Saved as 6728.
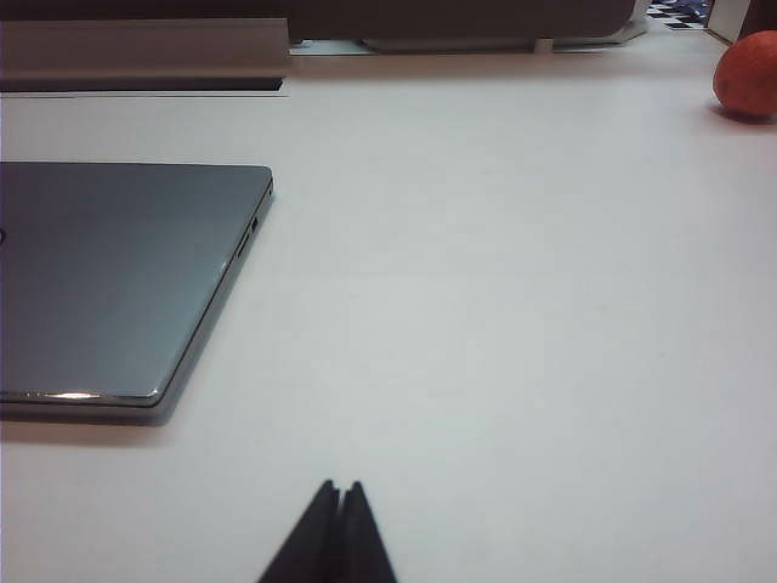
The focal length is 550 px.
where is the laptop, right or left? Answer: left
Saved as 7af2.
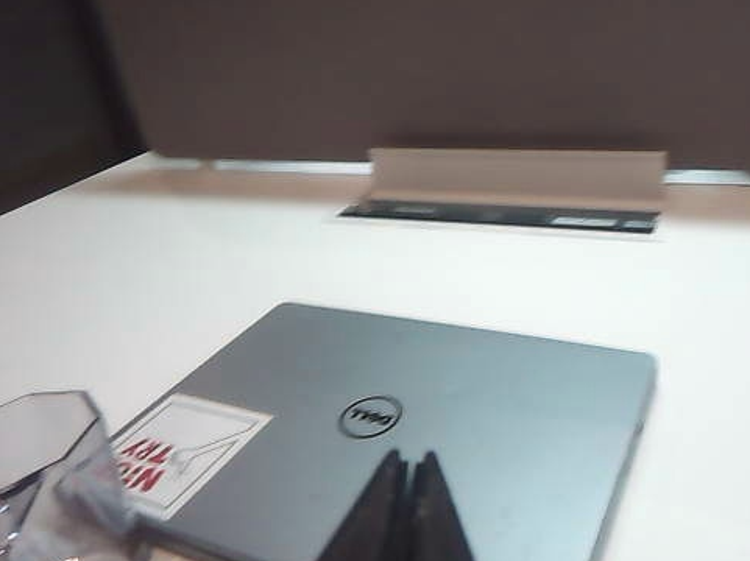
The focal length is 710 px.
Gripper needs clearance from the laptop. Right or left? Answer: left
